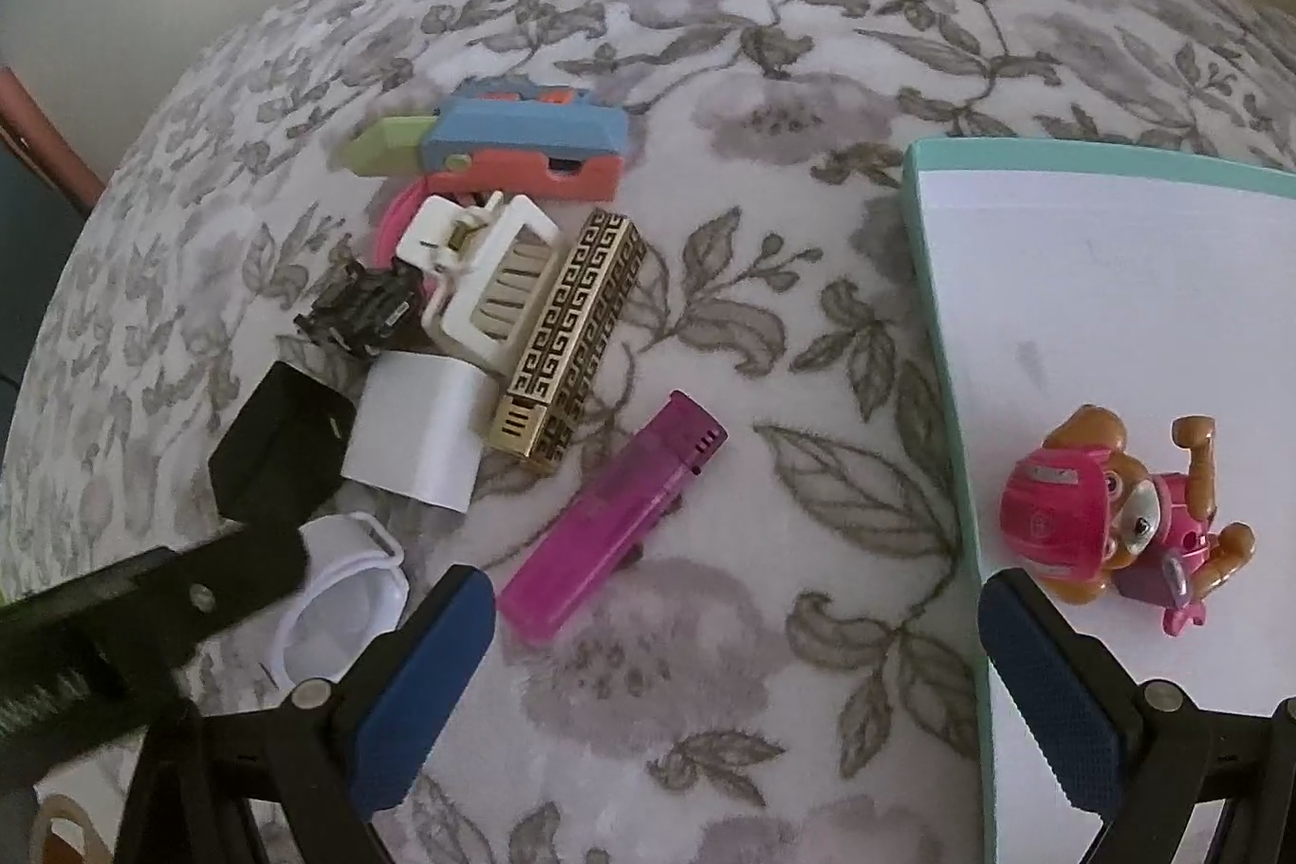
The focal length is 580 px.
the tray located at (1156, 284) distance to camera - 16 centimetres.
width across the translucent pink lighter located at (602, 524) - 2 centimetres.
